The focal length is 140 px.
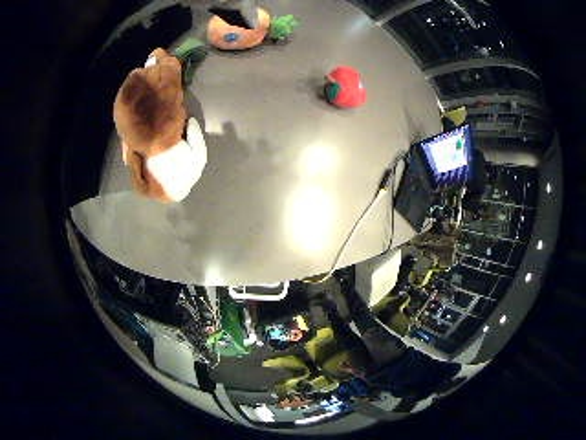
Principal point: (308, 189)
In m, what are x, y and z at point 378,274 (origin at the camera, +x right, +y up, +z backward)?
(0.608, -0.810, -1.017)

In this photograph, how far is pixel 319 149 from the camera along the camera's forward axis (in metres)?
0.26

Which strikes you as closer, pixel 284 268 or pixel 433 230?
pixel 284 268

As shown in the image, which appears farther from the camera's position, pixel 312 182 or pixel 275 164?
pixel 312 182

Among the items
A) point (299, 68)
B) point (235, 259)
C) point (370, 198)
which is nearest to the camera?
point (235, 259)

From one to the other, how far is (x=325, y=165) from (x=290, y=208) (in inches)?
4.10

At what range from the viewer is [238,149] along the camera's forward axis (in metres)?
0.19

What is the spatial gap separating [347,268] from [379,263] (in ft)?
1.13

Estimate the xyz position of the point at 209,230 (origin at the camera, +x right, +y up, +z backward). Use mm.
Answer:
(-160, -73, -179)

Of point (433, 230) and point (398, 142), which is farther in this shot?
point (433, 230)

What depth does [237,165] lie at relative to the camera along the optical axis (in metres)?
0.19

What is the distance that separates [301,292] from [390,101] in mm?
1410

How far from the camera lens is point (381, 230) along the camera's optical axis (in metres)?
0.38

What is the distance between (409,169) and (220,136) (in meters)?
0.52

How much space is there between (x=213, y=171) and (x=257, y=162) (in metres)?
0.07

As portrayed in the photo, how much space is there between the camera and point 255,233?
214mm

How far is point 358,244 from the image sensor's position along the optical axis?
1.094 ft

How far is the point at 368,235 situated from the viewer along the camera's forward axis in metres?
0.35

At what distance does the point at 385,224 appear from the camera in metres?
0.39

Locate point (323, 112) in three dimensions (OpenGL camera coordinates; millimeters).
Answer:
(25, 141, -253)

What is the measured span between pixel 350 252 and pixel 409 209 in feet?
0.95

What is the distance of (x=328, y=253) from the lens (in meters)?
0.29

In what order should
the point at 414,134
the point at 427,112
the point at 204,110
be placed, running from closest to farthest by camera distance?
the point at 204,110 < the point at 414,134 < the point at 427,112
